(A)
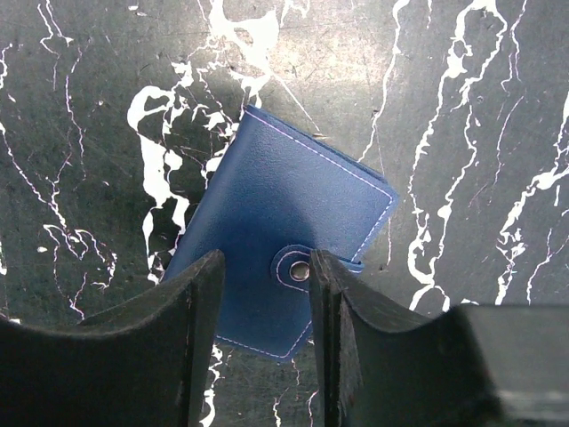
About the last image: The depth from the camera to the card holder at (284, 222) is one hundred fifty-two millimetres.
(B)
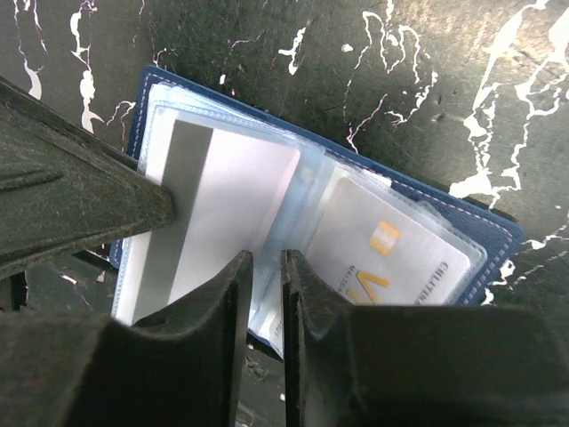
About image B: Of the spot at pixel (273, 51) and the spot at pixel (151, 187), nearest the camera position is the spot at pixel (151, 187).
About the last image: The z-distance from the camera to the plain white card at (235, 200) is one hundred thirty millimetres.
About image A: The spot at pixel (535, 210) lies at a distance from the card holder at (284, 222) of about one hundred thirty-nine millimetres.
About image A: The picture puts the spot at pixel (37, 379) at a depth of thirty-eight millimetres.
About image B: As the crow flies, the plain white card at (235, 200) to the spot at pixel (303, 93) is forty-eight millimetres.
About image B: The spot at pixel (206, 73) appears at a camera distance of one hundred forty-one millimetres.
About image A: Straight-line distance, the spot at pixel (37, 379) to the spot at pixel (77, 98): one hundred thirty-four millimetres.
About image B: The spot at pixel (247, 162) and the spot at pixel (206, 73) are forty-six millimetres apart.
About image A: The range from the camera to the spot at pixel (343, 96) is one hundred fifty-three millimetres.
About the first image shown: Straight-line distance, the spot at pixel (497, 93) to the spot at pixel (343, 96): seventy-four millimetres.
